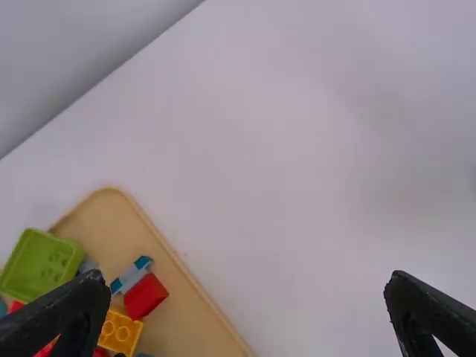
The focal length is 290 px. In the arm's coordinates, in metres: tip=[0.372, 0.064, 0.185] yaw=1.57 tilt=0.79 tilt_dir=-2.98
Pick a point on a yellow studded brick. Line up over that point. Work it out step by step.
Yellow studded brick: pixel (120, 332)
Going straight down, the gripper lands at: (281, 280)
Error right in the image ≈ -0.155 m
Error up in the image ≈ -0.047 m
Image right, in the arm's axes = (cos(yaw), sin(yaw)) = (cos(1.57), sin(1.57)) = (0.001, 1.000)
Image up, in the arm's axes = (-sin(yaw), cos(yaw)) = (-1.000, 0.001)
Move = error right × image right + error up × image up = -0.155 × (0.001, 1.000) + (-0.047) × (-1.000, 0.001) = (0.047, -0.155) m
Target = tip + move = (0.372, 0.064) + (0.047, -0.155) = (0.419, -0.091) m
Length of the move = √(0.047² + (-0.155)²) = 0.162 m
Lined up to begin with (within 0.02 m)? 0.162 ≥ 0.02, so no
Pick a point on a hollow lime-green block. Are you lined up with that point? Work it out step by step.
Hollow lime-green block: pixel (42, 263)
Going straight down, the gripper lands at: (281, 280)
Error right in the image ≈ -0.248 m
Error up in the image ≈ 0.018 m
Image right, in the arm's axes = (cos(yaw), sin(yaw)) = (cos(1.57), sin(1.57)) = (0.001, 1.000)
Image up, in the arm's axes = (-sin(yaw), cos(yaw)) = (-1.000, 0.001)
Move = error right × image right + error up × image up = -0.248 × (0.001, 1.000) + 0.018 × (-1.000, 0.001) = (-0.018, -0.248) m
Target = tip + move = (0.372, 0.064) + (-0.018, -0.248) = (0.354, -0.184) m
Length of the move = √((-0.018)² + (-0.248)²) = 0.249 m
Lined up (within 0.02 m)? 0.249 ≥ 0.02, so no
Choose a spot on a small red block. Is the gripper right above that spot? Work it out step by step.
Small red block: pixel (146, 295)
Going straight down, the gripper lands at: (281, 280)
Error right in the image ≈ -0.130 m
Error up in the image ≈ -0.013 m
Image right, in the arm's axes = (cos(yaw), sin(yaw)) = (cos(1.57), sin(1.57)) = (0.001, 1.000)
Image up, in the arm's axes = (-sin(yaw), cos(yaw)) = (-1.000, 0.001)
Move = error right × image right + error up × image up = -0.130 × (0.001, 1.000) + (-0.013) × (-1.000, 0.001) = (0.013, -0.130) m
Target = tip + move = (0.372, 0.064) + (0.013, -0.130) = (0.385, -0.066) m
Length of the move = √(0.013² + (-0.130)²) = 0.131 m
Lined up (within 0.02 m)? 0.131 ≥ 0.02, so no
